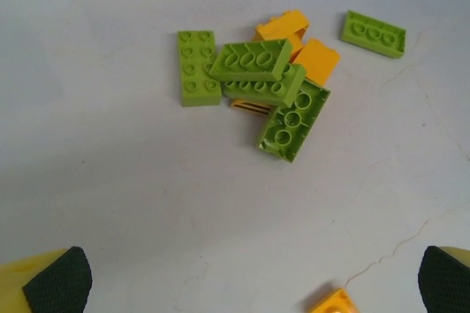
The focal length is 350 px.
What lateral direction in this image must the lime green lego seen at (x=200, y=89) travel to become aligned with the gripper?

right

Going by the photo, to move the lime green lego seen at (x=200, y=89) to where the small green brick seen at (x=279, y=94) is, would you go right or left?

right

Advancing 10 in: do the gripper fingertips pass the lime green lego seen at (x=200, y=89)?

yes

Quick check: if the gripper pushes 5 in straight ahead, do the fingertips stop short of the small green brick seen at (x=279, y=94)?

yes

